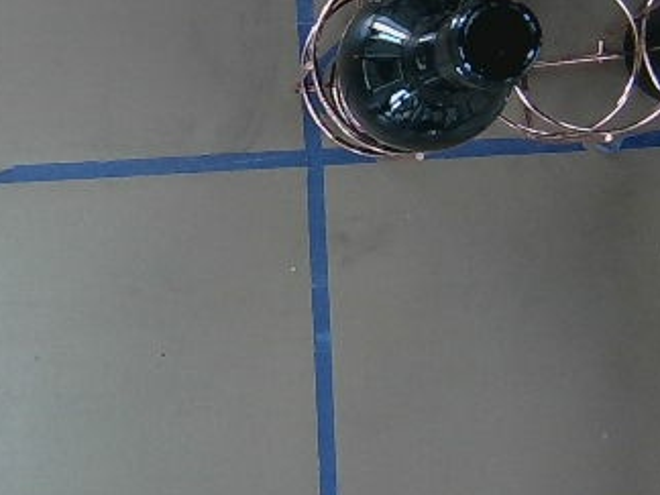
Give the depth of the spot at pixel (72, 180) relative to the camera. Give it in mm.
~531 mm

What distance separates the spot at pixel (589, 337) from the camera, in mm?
~568 mm

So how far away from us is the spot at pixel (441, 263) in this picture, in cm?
~55.6 cm

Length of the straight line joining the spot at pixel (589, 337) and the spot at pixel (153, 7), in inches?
~12.4 in

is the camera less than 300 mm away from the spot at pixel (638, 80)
no

